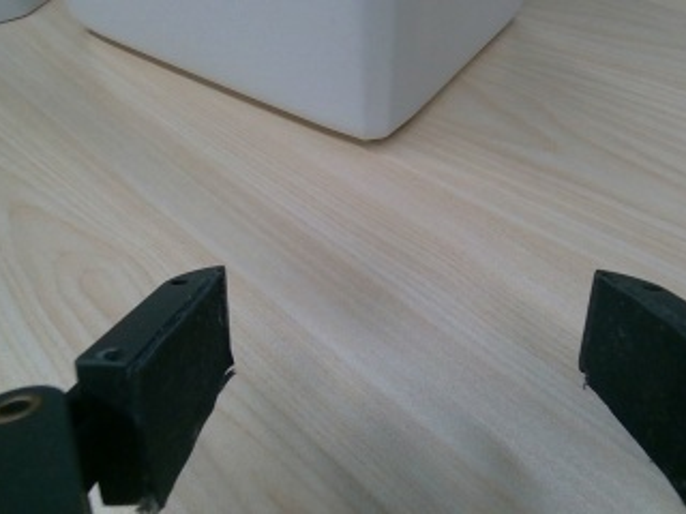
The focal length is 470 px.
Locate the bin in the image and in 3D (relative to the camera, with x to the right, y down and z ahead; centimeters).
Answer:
[367,73], at (0.9, -6.6, 16.8)

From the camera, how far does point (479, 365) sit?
134 mm

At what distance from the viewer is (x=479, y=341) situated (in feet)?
0.456

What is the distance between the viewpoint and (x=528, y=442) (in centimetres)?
12.0

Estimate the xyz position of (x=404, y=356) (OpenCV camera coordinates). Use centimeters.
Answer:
(1.8, 2.9, 13.7)

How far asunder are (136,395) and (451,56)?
195 mm

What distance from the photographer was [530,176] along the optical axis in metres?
0.182

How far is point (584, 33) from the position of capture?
0.249m

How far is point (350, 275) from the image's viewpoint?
0.156 m

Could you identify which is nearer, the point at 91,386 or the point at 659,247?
the point at 91,386

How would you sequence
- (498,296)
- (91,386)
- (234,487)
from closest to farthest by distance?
(91,386), (234,487), (498,296)

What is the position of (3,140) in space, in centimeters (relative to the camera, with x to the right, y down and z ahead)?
(-14.9, -5.1, 20.8)

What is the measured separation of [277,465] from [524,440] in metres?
0.065

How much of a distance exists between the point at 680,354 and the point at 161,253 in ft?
0.493

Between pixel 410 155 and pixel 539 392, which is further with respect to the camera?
pixel 410 155

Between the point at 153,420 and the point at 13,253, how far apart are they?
0.436 feet

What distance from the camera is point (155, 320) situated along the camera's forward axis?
7.6cm

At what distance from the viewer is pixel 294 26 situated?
0.170 m
